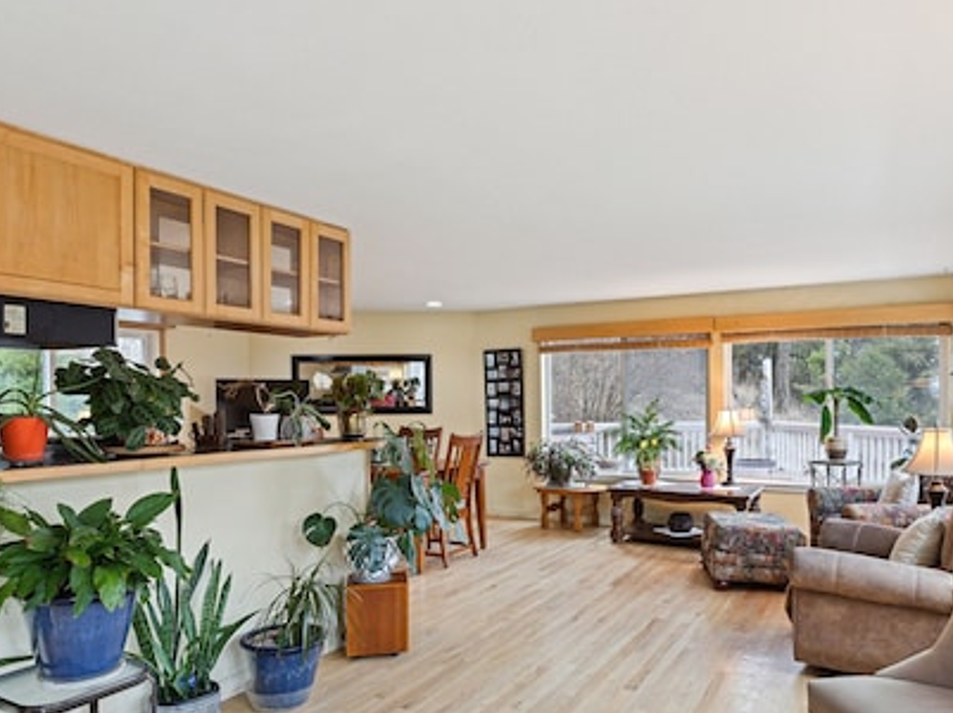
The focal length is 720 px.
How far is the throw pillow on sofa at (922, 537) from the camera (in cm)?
326.8
